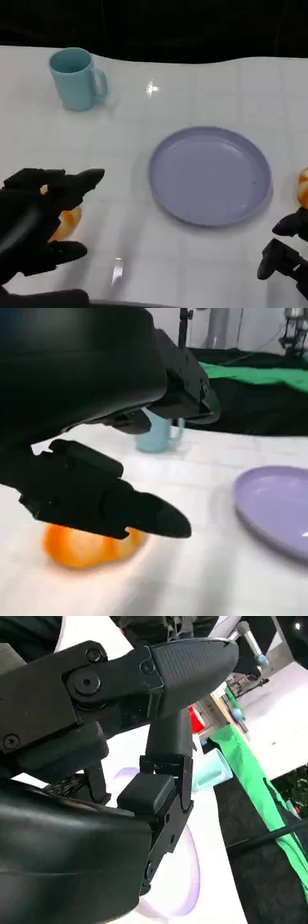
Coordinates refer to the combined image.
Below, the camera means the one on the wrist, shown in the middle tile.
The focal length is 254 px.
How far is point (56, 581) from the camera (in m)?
0.240
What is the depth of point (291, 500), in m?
0.369
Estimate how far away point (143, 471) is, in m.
0.438
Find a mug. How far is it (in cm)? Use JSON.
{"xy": [158, 436], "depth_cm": 49.0}
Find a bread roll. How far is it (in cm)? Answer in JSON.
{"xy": [88, 545], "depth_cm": 27.1}
